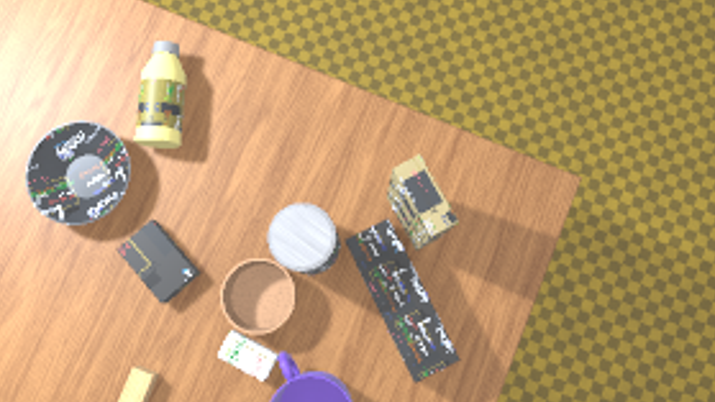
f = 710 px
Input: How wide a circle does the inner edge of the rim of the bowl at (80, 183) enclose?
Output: approximately 4.5in
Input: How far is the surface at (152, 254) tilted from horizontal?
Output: approximately 0 degrees
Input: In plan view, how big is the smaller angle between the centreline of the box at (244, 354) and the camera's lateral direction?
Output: approximately 28 degrees
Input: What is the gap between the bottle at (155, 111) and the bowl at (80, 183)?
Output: approximately 0.5in
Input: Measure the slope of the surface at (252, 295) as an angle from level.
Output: approximately 0 degrees
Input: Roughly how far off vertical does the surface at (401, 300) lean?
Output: approximately 90 degrees
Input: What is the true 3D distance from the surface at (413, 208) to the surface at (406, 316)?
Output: approximately 6.4in
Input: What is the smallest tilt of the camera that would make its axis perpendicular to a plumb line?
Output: approximately 82 degrees
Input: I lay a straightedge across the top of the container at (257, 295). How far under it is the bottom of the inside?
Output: approximately 1.4in
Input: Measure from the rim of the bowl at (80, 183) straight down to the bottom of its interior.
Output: approximately 1.1in
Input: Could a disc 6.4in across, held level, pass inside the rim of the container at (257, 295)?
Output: no
